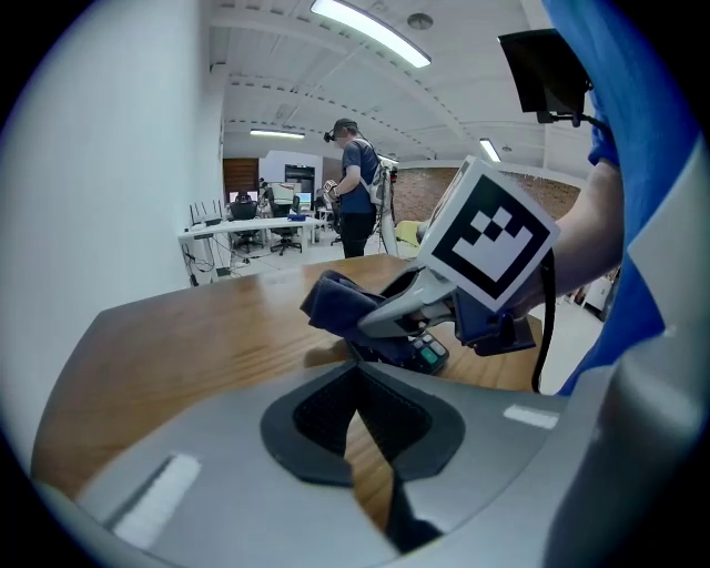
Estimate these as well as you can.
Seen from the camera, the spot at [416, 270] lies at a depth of 19cm.
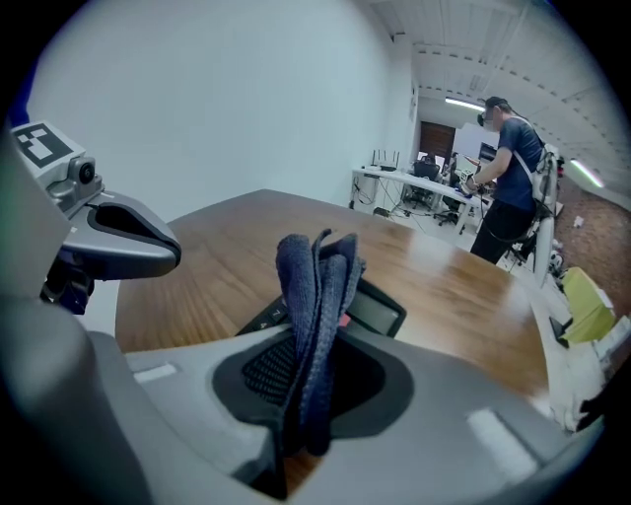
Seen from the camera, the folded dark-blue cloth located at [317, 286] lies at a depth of 10cm.
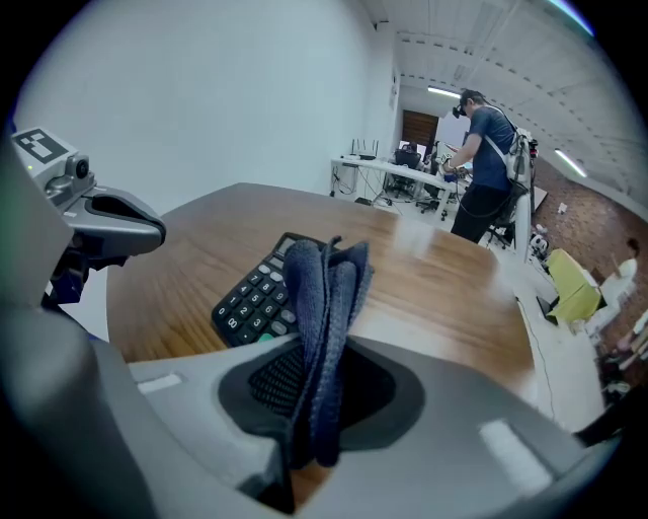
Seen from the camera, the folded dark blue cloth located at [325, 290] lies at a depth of 11cm.
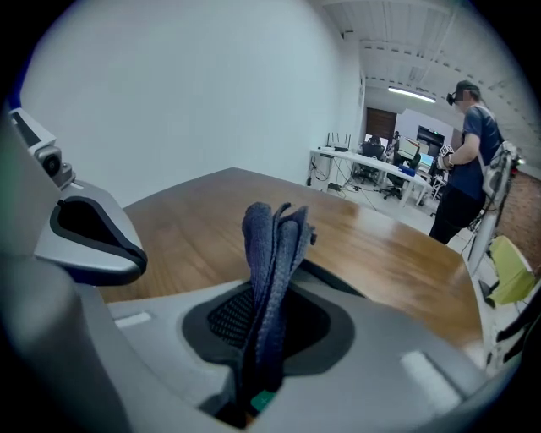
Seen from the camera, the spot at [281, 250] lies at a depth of 10cm.
